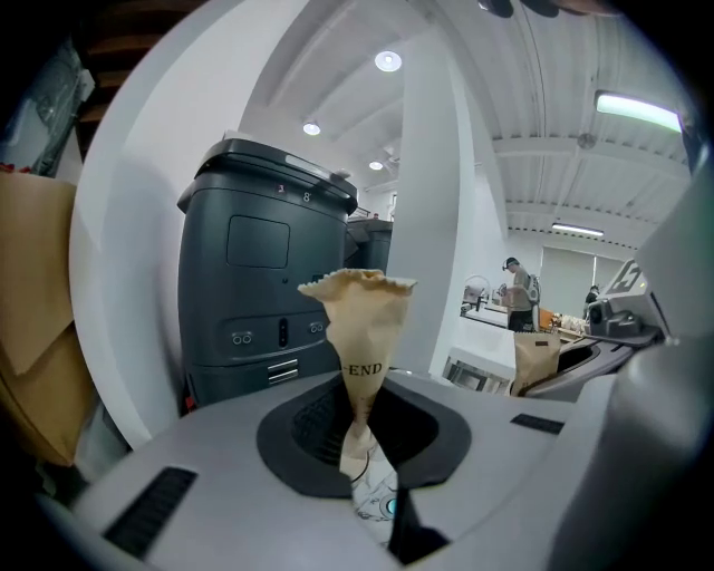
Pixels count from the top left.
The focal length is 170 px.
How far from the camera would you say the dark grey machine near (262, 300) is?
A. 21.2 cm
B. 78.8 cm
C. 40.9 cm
C.
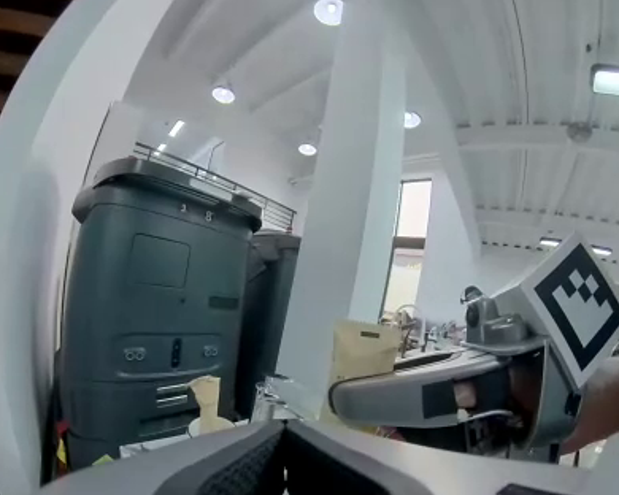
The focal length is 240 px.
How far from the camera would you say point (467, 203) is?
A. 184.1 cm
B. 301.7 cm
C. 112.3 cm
B.
